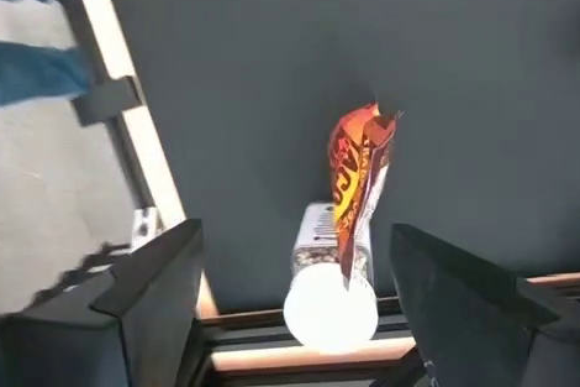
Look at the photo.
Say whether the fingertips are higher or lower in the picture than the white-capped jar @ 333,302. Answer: higher
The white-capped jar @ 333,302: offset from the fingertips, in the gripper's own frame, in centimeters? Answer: right 2.3 cm, down 7.1 cm and forward 5.9 cm
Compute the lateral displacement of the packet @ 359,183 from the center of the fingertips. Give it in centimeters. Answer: right 3.5 cm
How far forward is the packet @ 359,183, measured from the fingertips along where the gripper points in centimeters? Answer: 7.5 cm
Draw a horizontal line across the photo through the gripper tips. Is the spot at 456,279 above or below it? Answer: below
